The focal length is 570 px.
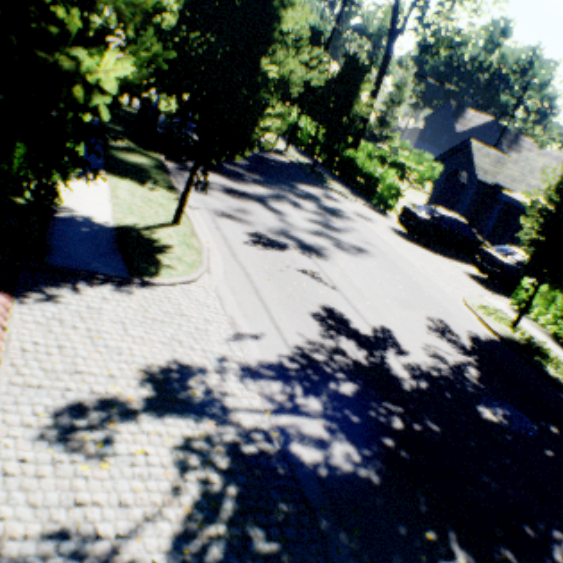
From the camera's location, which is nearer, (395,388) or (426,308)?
(395,388)

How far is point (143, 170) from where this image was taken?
1713 cm

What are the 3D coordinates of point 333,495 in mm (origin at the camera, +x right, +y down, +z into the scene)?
(635, 2567, 6692)

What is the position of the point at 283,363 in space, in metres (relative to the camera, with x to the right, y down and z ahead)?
(0.06, 1.37, 9.32)

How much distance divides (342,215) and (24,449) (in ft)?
63.9

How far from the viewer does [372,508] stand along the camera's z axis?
22.2 ft

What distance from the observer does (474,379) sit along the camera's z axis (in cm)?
1219

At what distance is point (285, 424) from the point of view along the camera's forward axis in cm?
770

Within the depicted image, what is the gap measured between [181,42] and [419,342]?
8129 millimetres

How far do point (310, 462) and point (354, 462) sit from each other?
74 centimetres

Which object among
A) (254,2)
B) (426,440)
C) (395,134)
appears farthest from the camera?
(395,134)

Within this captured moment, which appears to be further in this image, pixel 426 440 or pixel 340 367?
pixel 340 367

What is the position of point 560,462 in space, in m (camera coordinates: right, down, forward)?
(5.10, 3.30, 10.04)

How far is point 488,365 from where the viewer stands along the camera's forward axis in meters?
13.5

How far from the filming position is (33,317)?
308 inches

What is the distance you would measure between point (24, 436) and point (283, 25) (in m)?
9.39

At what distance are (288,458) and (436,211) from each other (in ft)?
66.0

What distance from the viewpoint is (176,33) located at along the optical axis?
40.4 feet

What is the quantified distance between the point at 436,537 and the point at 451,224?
20.1 metres

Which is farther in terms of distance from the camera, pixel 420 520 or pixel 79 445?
pixel 420 520

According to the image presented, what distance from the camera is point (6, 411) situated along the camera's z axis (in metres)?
6.00

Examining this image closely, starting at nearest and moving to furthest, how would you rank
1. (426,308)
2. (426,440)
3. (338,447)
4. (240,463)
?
1. (240,463)
2. (338,447)
3. (426,440)
4. (426,308)

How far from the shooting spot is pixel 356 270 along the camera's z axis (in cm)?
1665
